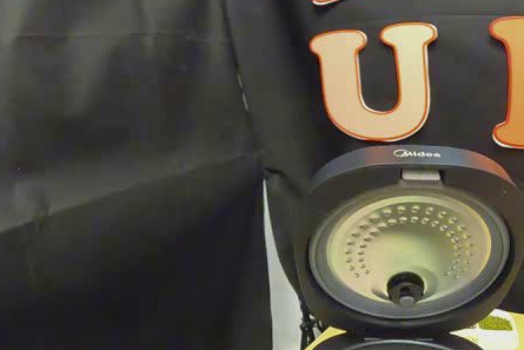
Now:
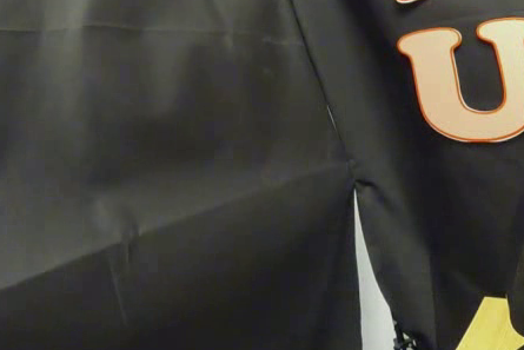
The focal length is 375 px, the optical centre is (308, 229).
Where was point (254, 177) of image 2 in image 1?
[158, 165]
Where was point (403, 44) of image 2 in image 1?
[314, 44]
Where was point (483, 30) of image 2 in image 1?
[386, 33]
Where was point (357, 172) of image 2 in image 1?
[266, 161]
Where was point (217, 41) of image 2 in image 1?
[137, 42]
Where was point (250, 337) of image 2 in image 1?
[149, 306]
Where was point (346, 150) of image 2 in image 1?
[258, 140]
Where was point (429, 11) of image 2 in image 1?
[343, 12]
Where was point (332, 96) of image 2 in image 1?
[250, 88]
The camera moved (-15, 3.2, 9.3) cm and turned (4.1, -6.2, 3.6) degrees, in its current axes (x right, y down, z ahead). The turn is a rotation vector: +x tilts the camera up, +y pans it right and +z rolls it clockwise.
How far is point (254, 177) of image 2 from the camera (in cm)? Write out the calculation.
Same point in image 1: (158, 165)
Lens distortion: too large to triangulate
Depth by eye ≈ 73.2 cm
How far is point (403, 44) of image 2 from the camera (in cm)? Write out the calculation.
Same point in image 1: (314, 44)
Lens distortion: too large to triangulate
Depth by eye ≈ 80.2 cm
